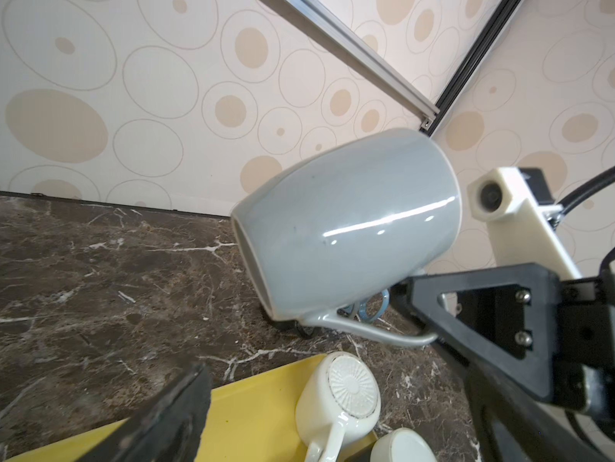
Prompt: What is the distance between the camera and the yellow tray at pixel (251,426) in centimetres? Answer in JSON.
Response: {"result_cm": 31.3}

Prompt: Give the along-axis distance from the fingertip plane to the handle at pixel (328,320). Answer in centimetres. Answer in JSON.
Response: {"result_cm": 3.2}

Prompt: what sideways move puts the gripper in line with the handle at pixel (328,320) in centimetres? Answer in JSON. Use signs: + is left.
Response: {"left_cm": 0.4}

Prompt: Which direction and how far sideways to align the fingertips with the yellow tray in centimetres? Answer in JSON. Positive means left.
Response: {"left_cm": 10.4}

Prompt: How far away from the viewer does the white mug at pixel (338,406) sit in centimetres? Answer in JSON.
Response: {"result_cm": 29.3}

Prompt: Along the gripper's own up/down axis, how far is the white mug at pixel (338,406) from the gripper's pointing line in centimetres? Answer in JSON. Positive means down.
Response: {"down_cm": 21.0}

